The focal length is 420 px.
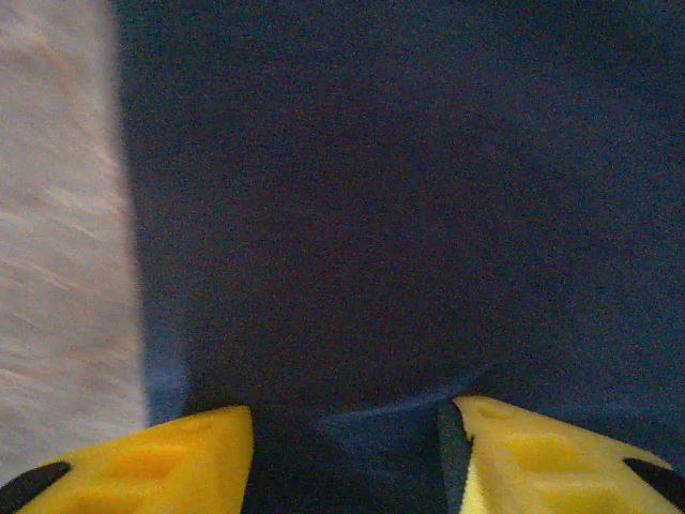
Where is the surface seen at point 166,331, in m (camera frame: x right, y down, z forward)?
(-0.040, 0.017, 0.099)

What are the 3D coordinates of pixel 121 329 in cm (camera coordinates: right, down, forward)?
(-5.1, 1.7, 9.8)

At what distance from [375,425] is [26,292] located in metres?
0.088

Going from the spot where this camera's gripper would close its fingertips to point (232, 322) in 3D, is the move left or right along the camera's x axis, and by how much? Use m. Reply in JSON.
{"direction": "left", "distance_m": 0.026}

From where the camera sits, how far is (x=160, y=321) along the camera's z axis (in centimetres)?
9.8

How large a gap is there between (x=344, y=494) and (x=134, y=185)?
0.305ft

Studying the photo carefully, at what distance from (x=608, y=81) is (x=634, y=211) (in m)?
0.031

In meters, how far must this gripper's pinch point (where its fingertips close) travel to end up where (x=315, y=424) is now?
0.015

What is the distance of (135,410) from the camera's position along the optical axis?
0.335 feet

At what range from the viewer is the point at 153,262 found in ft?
0.313

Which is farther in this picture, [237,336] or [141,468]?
[237,336]

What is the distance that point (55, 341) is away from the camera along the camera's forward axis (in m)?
0.098

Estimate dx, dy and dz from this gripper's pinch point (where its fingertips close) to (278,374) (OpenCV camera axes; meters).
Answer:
(-0.015, -0.006, 0.009)

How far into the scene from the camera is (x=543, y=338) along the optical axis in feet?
0.346

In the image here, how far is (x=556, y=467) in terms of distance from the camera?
70 millimetres

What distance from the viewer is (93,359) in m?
0.099

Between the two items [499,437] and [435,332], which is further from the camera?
[435,332]

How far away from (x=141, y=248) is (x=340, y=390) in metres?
0.058

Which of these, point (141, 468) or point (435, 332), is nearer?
point (141, 468)

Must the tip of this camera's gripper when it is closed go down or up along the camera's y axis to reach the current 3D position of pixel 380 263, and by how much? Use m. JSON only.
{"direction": "up", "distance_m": 0.033}

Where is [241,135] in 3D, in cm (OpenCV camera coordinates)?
(-2.1, -2.7, 9.1)

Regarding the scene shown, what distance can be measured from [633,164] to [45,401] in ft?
0.495

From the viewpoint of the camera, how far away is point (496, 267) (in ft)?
0.331

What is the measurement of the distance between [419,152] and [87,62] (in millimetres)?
73

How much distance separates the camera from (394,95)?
0.092 metres
